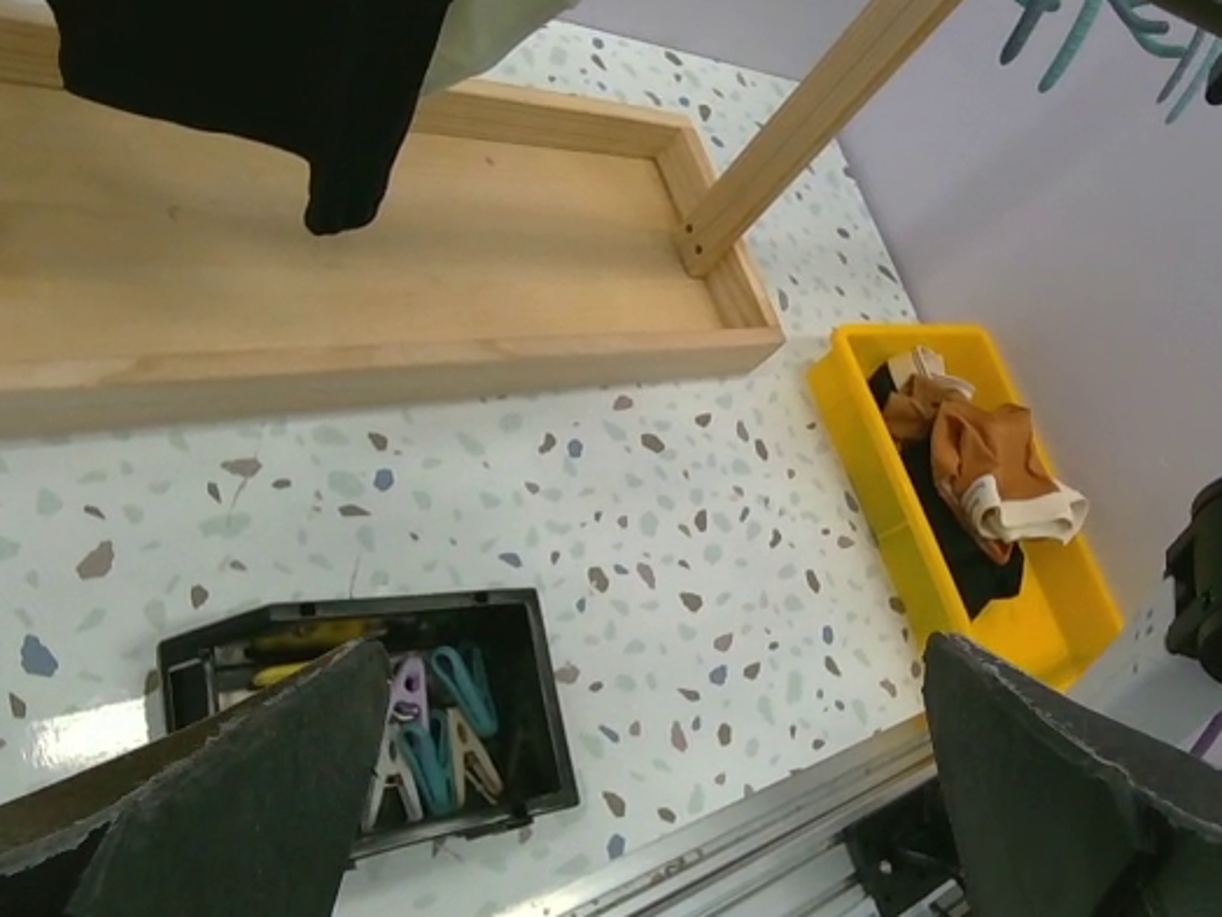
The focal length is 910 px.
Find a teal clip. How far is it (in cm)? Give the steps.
Location: (462, 675)
Edges: (452, 646), (473, 730)
Apparent size = √((473 - 452)² + (730 - 646)²) = 87 px
True size ≈ 4.9 cm
Distance from the camera = focal length × true size / apparent size = 910 × 4.9 / 87 = 51.3 cm
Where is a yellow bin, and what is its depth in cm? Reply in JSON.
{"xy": [1062, 617], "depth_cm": 92.6}
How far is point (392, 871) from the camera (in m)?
0.48
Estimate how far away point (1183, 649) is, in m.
0.43
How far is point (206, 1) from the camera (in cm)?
32.8
